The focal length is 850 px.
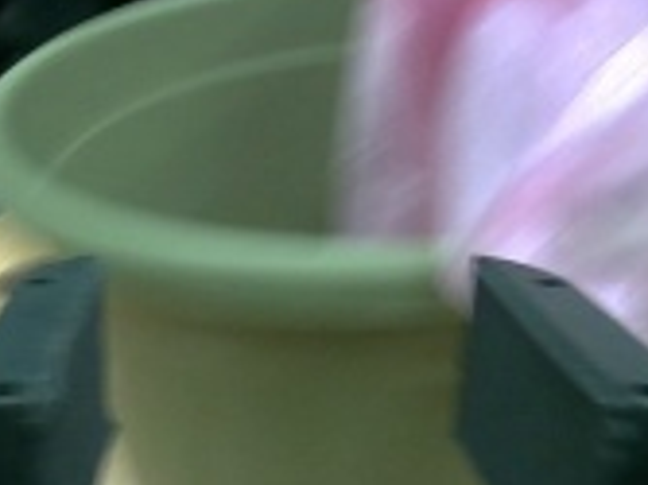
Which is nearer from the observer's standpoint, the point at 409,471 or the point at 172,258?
the point at 172,258

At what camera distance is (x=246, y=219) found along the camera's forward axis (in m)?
0.34

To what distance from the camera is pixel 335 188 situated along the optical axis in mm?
347

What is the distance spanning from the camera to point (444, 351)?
0.16 metres

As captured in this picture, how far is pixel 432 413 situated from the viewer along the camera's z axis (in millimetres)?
171

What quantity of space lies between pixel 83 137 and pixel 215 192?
2.67 inches

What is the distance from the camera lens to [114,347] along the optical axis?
0.19 m

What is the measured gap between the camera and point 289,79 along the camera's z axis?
0.33m

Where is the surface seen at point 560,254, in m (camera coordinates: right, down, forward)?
(0.035, 0.002, 0.133)

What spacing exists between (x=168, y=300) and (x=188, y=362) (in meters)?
0.02

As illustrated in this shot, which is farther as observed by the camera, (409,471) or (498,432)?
(409,471)

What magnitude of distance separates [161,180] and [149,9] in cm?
6.0

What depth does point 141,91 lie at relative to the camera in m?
0.30

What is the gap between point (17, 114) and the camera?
0.770 feet

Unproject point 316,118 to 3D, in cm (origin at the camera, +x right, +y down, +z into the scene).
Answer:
(-0.4, -4.8, 33.8)

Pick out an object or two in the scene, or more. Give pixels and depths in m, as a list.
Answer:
- bucket [269,432]: 0.180 m

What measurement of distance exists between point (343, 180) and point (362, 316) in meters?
0.20

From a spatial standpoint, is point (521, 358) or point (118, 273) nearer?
point (521, 358)
